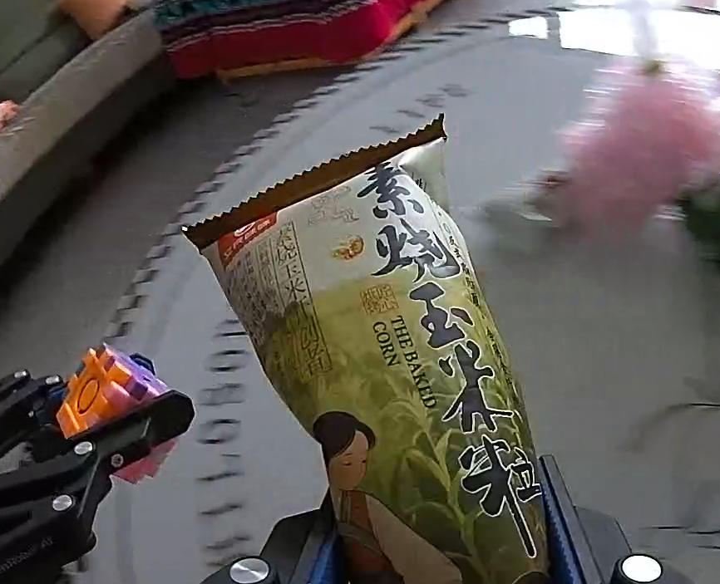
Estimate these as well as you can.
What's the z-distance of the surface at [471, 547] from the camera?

7.8 cm

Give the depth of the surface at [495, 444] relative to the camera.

8.4 cm

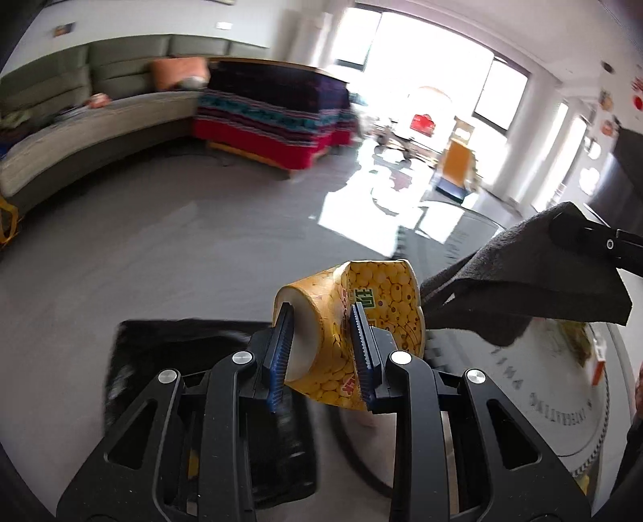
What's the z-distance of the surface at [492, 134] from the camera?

271.6 cm

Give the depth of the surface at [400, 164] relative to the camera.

257.3 cm

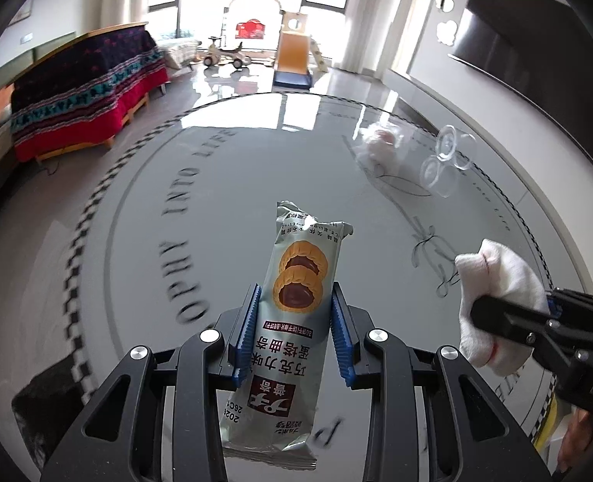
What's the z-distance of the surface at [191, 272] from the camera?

18.1 cm

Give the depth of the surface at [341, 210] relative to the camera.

25.6 cm

